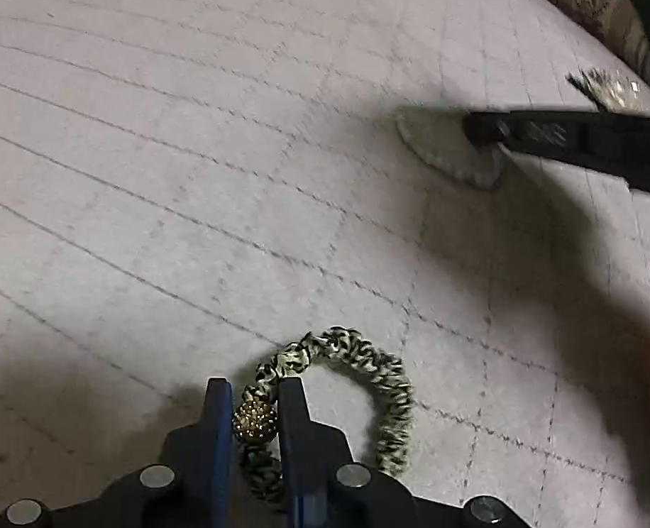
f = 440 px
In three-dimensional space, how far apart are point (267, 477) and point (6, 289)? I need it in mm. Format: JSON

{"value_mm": 121}

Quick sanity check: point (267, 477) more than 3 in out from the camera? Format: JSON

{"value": true}

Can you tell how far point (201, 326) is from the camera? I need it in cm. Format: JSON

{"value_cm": 14.6}

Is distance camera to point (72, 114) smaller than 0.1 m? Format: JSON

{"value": false}

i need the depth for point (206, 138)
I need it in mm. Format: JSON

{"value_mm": 196}

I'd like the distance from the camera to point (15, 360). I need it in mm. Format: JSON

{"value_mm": 123}

